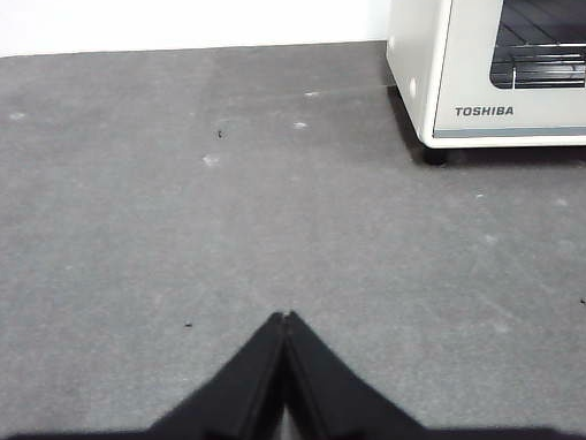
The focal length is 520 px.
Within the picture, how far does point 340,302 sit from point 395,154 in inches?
7.22

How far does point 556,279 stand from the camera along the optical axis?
12.09 inches

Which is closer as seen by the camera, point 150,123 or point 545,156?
point 545,156

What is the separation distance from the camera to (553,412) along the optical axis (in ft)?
0.768

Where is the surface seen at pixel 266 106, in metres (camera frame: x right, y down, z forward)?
(-0.027, -0.115, 0.528)

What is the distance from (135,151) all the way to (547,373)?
0.354 m

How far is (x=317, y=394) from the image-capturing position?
8.8 centimetres

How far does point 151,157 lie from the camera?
0.445m

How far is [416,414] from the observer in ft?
0.770

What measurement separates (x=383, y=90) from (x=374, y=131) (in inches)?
4.02

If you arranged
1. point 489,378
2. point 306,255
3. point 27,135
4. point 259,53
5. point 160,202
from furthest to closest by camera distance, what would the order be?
point 259,53, point 27,135, point 160,202, point 306,255, point 489,378

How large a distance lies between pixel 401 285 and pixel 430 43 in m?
0.173

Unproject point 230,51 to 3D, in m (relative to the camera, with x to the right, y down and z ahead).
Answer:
(-0.081, -0.219, 0.680)

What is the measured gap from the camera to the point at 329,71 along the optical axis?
60.7cm

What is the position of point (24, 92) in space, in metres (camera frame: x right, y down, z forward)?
(-0.296, -0.140, 0.575)

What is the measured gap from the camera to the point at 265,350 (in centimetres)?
10.6

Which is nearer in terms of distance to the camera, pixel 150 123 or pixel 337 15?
pixel 150 123

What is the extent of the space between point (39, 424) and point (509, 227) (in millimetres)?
295

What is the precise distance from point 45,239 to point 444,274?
10.20 inches

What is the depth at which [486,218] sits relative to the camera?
0.359 metres

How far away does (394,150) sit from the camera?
44.4 cm

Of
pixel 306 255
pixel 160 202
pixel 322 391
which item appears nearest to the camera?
pixel 322 391

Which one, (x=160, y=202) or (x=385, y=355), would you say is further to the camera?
(x=160, y=202)
